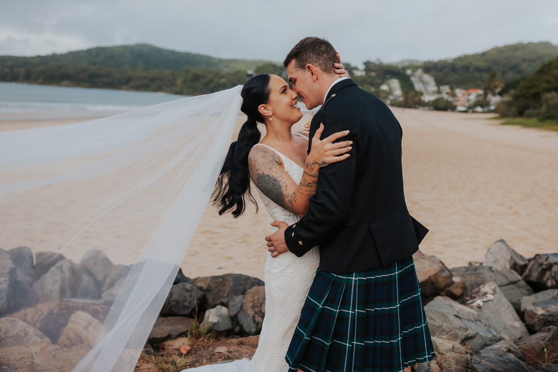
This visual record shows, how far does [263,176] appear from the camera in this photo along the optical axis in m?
2.51

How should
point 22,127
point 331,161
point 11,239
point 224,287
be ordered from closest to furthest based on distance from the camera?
point 331,161, point 11,239, point 22,127, point 224,287

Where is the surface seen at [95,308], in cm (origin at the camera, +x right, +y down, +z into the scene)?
(-106, 71, 277)

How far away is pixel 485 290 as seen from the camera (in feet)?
16.1

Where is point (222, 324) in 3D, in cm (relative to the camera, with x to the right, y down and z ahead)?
(-51, 124, 431)

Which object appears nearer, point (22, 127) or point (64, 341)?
point (64, 341)

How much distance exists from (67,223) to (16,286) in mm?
465

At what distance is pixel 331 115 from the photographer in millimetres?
2168

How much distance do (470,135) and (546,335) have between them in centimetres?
3066

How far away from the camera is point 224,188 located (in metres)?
2.95

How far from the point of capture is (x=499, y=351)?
11.8ft

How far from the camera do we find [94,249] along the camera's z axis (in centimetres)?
287

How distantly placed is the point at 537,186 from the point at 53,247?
48.4 feet

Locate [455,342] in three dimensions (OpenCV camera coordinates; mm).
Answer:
(1474, 1308, 4012)

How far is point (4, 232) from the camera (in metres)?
2.71

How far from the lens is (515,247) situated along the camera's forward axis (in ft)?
27.5

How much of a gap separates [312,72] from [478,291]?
144 inches

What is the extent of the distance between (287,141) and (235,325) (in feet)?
7.43

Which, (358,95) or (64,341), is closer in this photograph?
(358,95)

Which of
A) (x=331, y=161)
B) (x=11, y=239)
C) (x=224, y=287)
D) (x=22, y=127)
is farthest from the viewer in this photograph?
(x=224, y=287)

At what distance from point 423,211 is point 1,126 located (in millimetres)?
9222

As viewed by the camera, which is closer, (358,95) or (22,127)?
(358,95)

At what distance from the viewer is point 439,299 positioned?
15.2 feet
